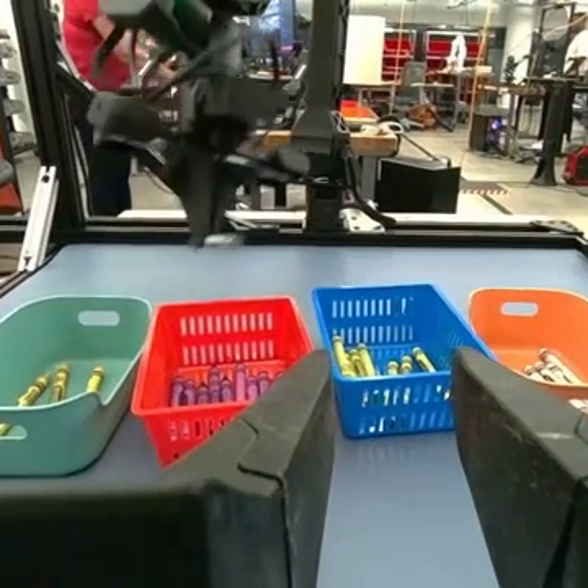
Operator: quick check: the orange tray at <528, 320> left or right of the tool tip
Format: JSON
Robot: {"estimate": "right"}
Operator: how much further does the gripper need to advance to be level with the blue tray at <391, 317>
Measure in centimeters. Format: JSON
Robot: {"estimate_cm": 34.6}
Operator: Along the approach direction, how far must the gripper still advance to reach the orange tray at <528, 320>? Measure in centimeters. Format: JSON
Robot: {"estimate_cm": 34.0}
